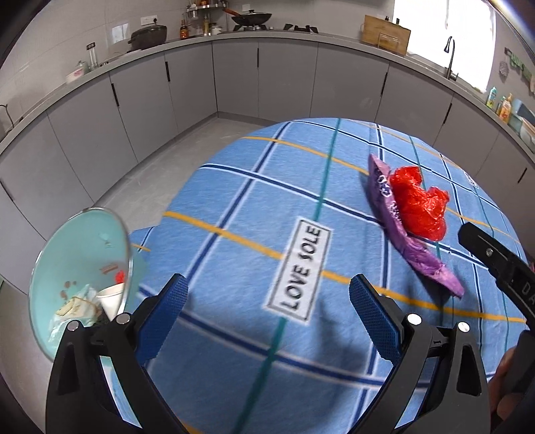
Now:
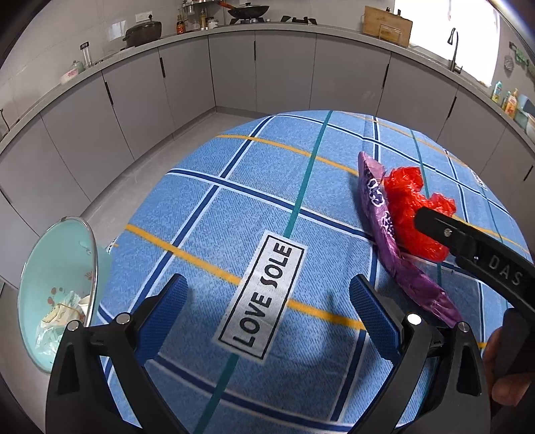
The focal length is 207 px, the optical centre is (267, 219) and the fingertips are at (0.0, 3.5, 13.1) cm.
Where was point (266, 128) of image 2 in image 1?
[287, 132]
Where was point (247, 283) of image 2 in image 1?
[288, 257]
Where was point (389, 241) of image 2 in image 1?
[397, 224]
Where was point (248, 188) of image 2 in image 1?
[279, 181]
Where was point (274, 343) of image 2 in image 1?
[315, 306]
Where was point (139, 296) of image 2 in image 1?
[188, 274]
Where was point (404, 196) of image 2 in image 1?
[407, 189]
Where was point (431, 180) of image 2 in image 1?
[428, 179]
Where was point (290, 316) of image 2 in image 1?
[325, 283]
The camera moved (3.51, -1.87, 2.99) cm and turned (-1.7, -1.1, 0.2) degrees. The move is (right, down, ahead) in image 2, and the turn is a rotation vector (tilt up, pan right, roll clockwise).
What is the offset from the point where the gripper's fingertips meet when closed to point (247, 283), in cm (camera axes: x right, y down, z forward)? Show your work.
Match in image 1: (288, 257)
Lens distortion: small
Corrected for the turn = (288, 257) rotated by (1.7, 1.1, -0.2) degrees = (292, 251)
Shift in x = 292 − 247 = 45 px
Pixels from centre = 292 − 267 = 25 px
Depth = (focal length × move right − pixels from centre × move ahead) ÷ shift = (207 × 3.51 − 25 × 2.99) ÷ 45 = (726.57 − 74.75) ÷ 45 = 651.82 ÷ 45 = 14.5 cm
Right of the camera = (x − centre x) × depth ÷ focal length = (247 − 267) × 14.5 ÷ 207 = -1.4 cm
Down from the camera = (y − centre y) × depth ÷ focal length = (283 − 219) × 14.5 ÷ 207 = 4.5 cm
From the fingertips = (right, down, depth) − fingertips = (-1.4, 4.5, 14.5) − (0.0, 3.5, 13.1) = (-1.4, 1.0, 1.4) cm
Between the fingers? maybe
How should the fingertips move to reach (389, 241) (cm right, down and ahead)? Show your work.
Match in image 1: (397, 224)
Lens distortion: too large to triangulate
Depth by eye ≈ 14.4 cm
Right of the camera ≈ 9.7 cm
Down from the camera ≈ 1.7 cm
From the fingertips = (right, down, depth) − fingertips = (9.7, 1.7, 14.4) − (0.0, 3.5, 13.1) = (9.7, -1.8, 1.3) cm
Between the fingers? no
